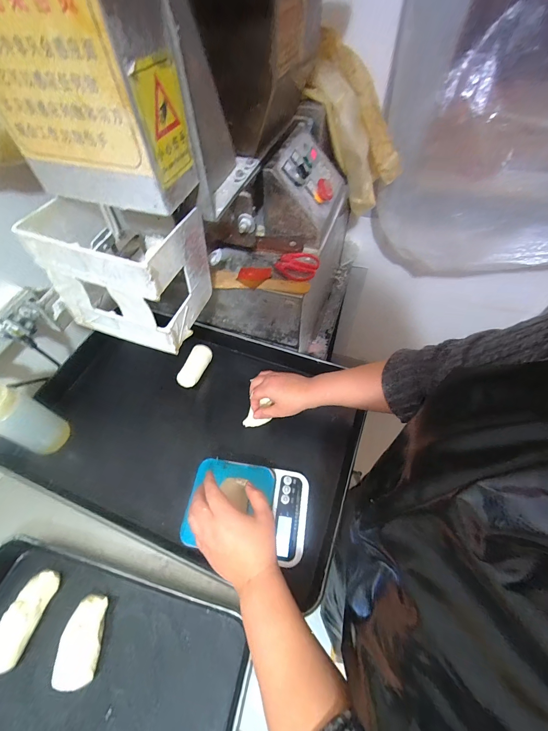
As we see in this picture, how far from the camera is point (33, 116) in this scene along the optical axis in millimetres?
280

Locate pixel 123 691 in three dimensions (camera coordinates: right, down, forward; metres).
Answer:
(-0.191, 0.414, 0.382)

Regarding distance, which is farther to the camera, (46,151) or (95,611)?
(95,611)

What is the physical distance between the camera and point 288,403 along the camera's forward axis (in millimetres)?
514

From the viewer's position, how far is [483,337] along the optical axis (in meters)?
0.333

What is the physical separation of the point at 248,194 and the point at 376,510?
1.462 ft

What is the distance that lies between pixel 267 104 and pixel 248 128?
0.047 m

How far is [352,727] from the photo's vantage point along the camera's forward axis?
23.2 cm

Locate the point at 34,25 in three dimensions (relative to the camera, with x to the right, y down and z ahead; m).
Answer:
(-0.176, -0.250, 0.221)

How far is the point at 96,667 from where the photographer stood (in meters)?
0.389

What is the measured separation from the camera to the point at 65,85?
248mm

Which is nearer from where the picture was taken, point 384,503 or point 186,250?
point 384,503

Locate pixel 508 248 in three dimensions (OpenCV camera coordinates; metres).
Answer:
(0.587, -0.294, 0.753)

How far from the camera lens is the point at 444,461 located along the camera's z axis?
0.246m

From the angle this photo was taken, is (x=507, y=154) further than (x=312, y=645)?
Yes

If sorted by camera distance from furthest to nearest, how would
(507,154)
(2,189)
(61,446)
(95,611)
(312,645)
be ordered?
(507,154), (61,446), (2,189), (95,611), (312,645)

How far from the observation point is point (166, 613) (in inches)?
16.76

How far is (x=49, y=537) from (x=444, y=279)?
126.8cm

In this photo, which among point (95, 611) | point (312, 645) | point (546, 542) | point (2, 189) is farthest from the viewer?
point (2, 189)

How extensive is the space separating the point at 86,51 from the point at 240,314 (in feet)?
1.342

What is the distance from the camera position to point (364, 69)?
1.994 ft

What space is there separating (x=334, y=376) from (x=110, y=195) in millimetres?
378

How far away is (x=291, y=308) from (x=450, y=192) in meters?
0.568
